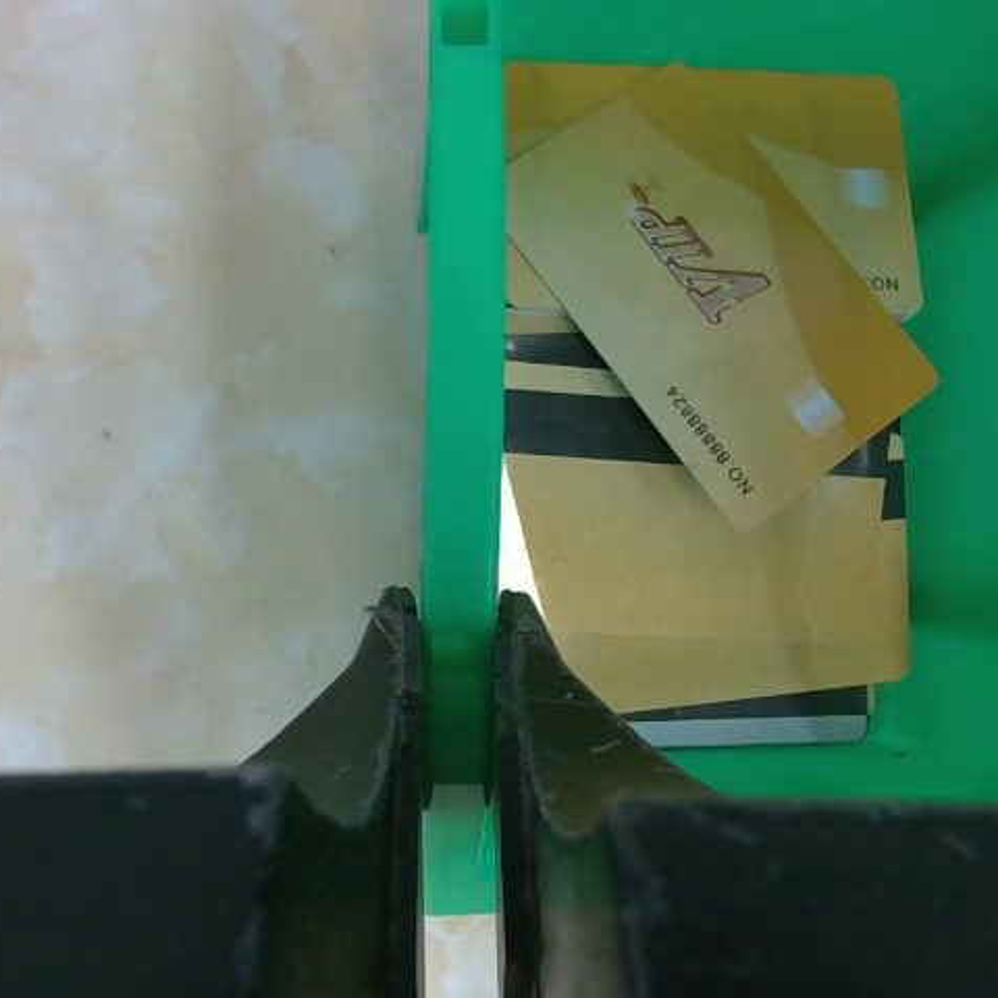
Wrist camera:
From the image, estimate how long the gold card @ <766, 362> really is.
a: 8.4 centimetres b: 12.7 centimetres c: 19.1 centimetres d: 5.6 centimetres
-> a
